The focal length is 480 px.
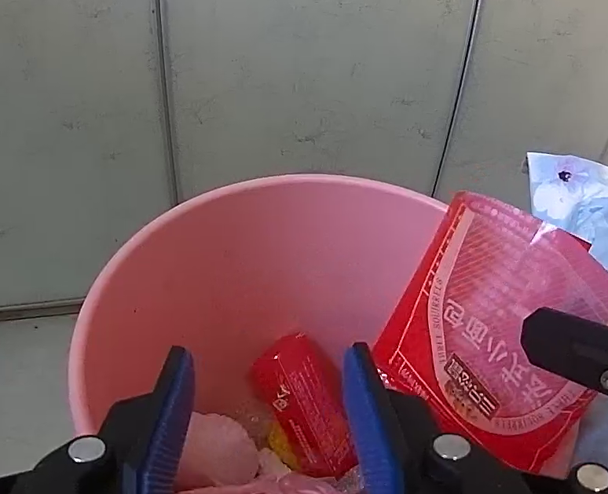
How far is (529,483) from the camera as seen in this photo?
0.243 ft

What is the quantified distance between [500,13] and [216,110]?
0.401 meters

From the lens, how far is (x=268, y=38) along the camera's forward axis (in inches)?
20.40

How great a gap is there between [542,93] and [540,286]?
65.2 centimetres

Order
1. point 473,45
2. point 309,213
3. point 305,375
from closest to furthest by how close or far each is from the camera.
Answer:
point 309,213 → point 305,375 → point 473,45

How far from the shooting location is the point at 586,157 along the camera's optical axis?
0.801 m

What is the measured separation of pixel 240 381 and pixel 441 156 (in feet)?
1.668

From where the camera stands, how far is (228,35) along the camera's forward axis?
1.647 ft

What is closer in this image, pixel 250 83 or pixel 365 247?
pixel 365 247

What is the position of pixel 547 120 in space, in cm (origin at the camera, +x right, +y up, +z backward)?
(40.7, 20.6, -71.3)

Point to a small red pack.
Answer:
[303, 402]

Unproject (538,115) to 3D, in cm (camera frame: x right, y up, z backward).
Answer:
(38.2, 21.0, -69.9)

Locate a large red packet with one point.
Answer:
(479, 332)

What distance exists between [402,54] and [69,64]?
1.324 feet

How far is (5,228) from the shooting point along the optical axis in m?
0.587

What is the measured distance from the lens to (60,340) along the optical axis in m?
0.699

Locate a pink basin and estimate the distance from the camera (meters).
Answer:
[118,300], 0.215 meters

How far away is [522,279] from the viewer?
0.152 m

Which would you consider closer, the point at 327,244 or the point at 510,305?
the point at 510,305

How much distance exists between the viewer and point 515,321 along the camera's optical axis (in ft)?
0.503
